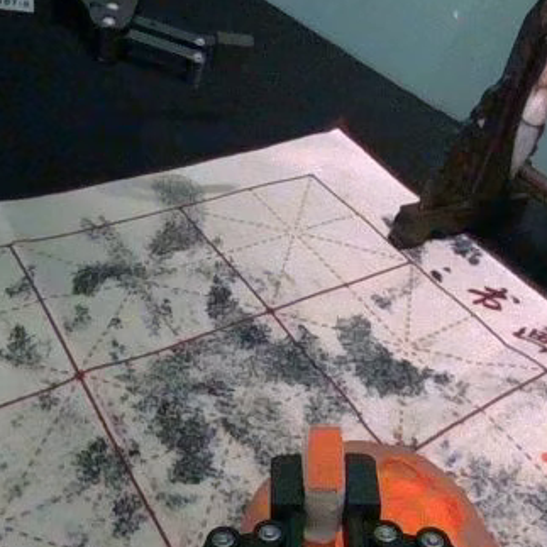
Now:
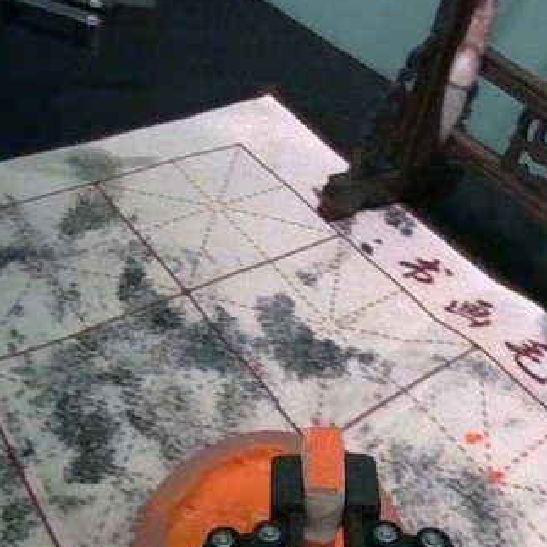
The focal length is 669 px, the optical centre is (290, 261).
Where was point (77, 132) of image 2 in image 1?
[161, 161]
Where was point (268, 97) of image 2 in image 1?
[337, 131]
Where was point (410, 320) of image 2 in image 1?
[482, 345]
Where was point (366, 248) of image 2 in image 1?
[436, 275]
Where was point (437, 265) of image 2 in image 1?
[505, 293]
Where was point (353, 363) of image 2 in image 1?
[429, 383]
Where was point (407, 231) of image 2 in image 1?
[474, 260]
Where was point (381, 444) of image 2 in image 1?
[461, 459]
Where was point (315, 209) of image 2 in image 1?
[386, 237]
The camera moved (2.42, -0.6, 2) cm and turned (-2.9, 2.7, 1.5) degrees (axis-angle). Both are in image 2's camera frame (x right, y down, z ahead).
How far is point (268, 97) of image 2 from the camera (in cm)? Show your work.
Same point in image 1: (337, 131)
Lens distortion: small
Without the rotation = (337, 131) rotated by (2.9, -2.7, -1.5) degrees = (302, 95)
Shift in x = 302 - 268 = 34 px
Pixels from centre = 302 - 290 = 12 px
Depth = (focal length × move right - pixels from centre × move ahead) / shift = (669 × 2.42 - 12 × 2) / 34 = (1618.98 - 24) / 34 = 1594.98 / 34 = 46.9 cm
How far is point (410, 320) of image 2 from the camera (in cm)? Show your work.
Same point in image 1: (482, 345)
Lens distortion: small
Without the rotation = (482, 345) rotated by (2.9, -2.7, -1.5) degrees = (449, 305)
Shift in x = 449 - 410 = 39 px
Pixels from centre = 449 - 290 = 159 px
Depth = (focal length × move right - pixels from centre × move ahead) / shift = (669 × 2.42 - 159 × 2) / 39 = (1618.98 - 318) / 39 = 1300.98 / 39 = 33.4 cm
